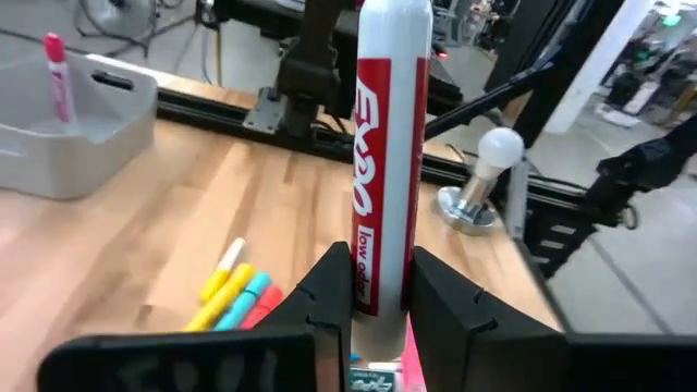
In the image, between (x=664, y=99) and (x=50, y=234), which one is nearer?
(x=50, y=234)

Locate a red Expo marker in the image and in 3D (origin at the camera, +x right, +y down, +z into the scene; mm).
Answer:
(383,154), at (8, -11, 82)

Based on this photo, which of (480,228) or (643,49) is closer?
(480,228)

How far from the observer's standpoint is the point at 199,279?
1.101 feet

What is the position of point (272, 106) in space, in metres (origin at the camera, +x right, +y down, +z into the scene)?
(-0.139, -0.164, 0.620)

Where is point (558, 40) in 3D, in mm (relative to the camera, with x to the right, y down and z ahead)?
(290, -223, 491)

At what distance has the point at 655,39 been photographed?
4.072 meters

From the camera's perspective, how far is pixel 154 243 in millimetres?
353

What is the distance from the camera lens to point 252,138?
56.2cm

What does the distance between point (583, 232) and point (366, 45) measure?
2.461ft

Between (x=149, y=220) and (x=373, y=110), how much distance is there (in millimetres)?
372

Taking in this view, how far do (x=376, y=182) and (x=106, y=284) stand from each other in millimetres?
320

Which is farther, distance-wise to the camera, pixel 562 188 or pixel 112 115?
pixel 562 188

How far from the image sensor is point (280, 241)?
40.5 cm

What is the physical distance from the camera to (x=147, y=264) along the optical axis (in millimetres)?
333

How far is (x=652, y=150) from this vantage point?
23.41 inches

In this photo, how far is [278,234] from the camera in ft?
1.360

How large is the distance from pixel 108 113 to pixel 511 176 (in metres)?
0.624
